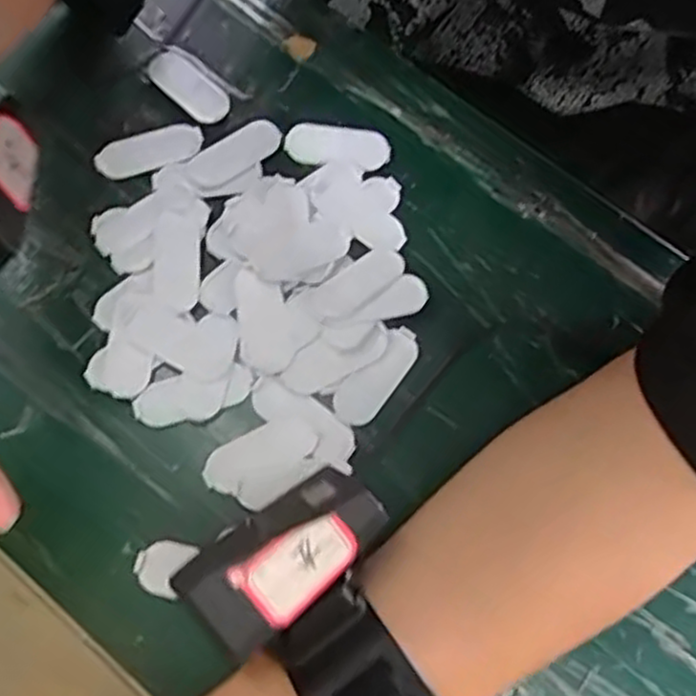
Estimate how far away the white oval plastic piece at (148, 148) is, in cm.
35.6
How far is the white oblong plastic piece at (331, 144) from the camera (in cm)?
36.1
